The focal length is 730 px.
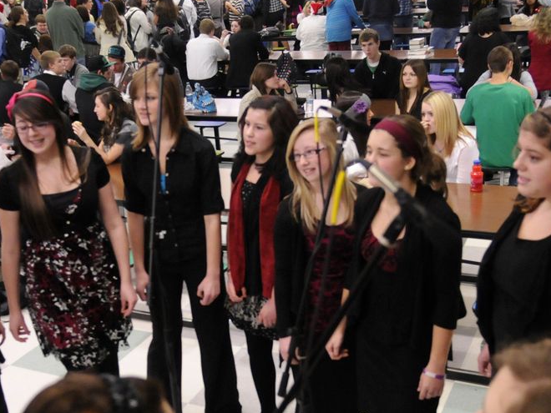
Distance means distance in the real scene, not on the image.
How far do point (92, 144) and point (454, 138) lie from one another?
2396 mm

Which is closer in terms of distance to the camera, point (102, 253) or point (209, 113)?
point (102, 253)

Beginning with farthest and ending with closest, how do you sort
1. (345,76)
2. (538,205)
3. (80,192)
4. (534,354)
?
(345,76), (80,192), (538,205), (534,354)

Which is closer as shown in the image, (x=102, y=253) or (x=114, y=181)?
(x=102, y=253)

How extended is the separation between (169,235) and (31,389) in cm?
138

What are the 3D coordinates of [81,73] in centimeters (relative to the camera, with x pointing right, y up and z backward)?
(-150, 103, -563)

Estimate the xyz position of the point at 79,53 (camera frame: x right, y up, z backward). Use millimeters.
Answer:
(-2556, 1988, -9531)

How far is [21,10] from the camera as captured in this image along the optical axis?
8.56 meters

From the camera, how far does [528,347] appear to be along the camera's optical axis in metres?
1.10

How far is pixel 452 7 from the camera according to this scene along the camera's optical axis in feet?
29.7

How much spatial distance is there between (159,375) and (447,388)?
1.33 meters

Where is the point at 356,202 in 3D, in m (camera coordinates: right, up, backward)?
(0.26, 0.01, -2.35)

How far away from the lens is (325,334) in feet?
4.53

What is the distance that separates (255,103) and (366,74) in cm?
340

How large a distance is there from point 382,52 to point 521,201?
408 cm

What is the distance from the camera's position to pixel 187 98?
641 cm

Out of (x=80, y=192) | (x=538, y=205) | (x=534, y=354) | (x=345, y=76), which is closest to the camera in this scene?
(x=534, y=354)

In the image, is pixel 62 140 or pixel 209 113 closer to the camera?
pixel 62 140

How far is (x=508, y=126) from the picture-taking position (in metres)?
4.32

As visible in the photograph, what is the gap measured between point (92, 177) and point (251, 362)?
1025 mm

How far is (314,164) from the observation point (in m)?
2.36

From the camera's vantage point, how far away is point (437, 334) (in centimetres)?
214

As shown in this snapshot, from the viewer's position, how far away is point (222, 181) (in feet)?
15.5
